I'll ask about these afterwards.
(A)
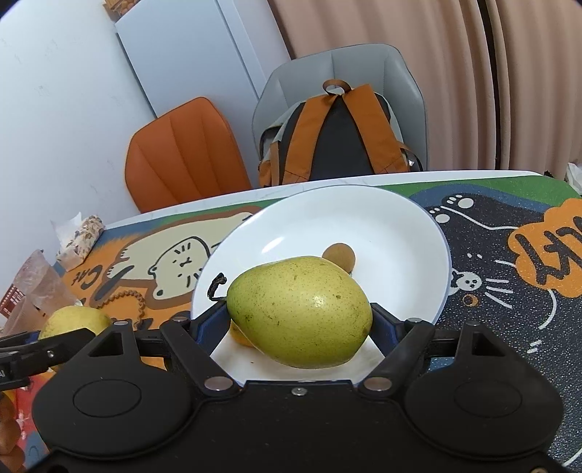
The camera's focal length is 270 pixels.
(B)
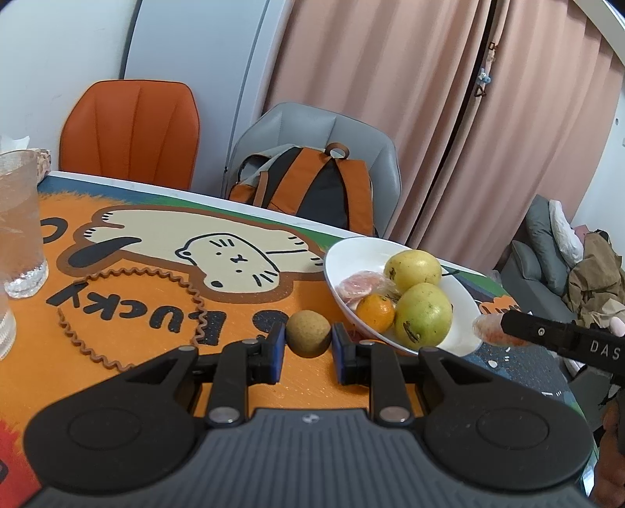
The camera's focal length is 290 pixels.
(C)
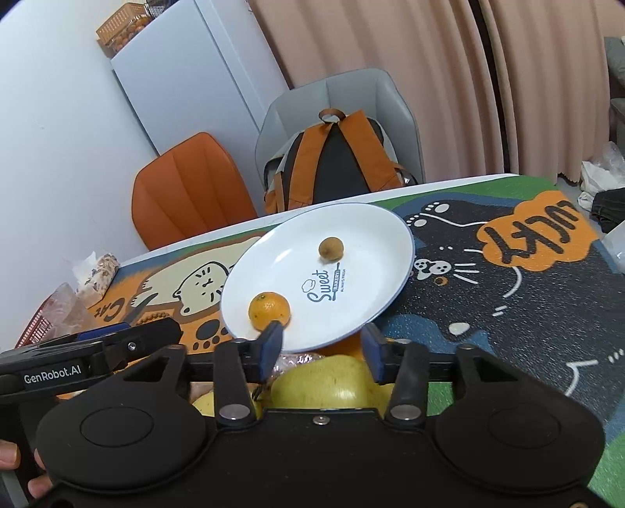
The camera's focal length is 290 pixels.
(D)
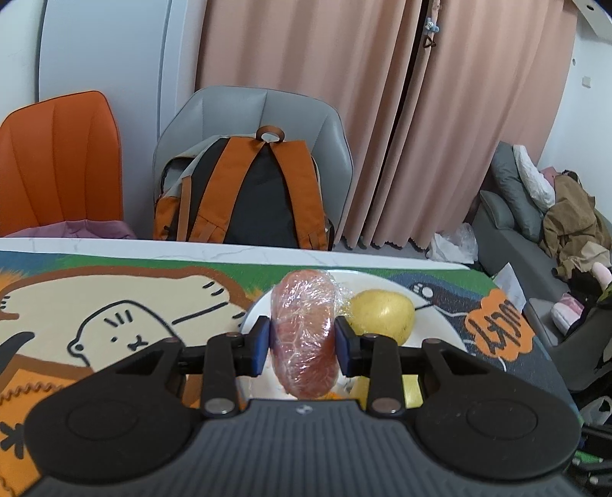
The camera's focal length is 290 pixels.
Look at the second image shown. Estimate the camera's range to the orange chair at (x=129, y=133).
74.6 cm
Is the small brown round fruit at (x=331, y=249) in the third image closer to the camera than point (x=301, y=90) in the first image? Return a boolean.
true
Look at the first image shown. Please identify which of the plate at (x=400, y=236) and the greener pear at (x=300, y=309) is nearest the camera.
the greener pear
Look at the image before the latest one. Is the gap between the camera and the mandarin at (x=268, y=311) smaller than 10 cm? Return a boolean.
false
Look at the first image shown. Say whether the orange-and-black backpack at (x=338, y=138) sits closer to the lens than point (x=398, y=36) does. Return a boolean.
true
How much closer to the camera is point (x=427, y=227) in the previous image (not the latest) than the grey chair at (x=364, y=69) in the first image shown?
23.5 cm
